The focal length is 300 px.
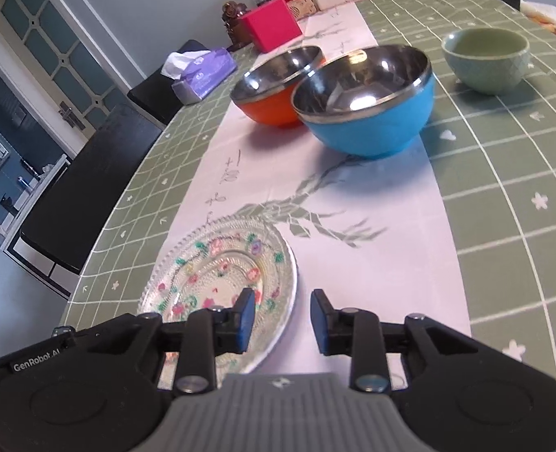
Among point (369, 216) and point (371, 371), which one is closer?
point (371, 371)

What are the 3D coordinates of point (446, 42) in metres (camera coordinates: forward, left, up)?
(0.245, -0.179, 0.195)

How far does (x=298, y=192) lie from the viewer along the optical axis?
0.940 ft

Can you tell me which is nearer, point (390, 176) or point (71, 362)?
point (71, 362)

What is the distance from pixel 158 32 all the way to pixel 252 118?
1081mm

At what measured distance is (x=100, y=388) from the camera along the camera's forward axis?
0.049m

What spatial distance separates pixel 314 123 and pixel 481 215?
5.59 inches

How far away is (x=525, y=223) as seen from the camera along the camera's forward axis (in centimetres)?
15.3

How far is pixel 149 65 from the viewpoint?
1.177 metres

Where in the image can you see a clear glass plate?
(222, 270)

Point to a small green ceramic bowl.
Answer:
[487,58]

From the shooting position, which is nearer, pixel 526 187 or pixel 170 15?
pixel 526 187

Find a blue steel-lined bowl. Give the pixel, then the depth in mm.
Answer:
[369, 127], 205 mm

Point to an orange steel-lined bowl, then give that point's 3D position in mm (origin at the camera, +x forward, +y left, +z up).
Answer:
(271,107), at (328, 8, 133)

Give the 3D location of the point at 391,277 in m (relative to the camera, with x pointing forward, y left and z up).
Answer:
(0.186, -0.073, -0.033)

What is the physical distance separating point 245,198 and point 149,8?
1.174 m

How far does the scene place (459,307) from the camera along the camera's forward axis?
0.493 feet

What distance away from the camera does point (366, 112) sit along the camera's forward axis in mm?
196

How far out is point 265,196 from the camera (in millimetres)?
311

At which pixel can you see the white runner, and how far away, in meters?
[369, 274], 0.196 meters

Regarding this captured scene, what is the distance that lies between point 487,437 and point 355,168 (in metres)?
0.254

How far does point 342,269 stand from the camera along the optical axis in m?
0.209
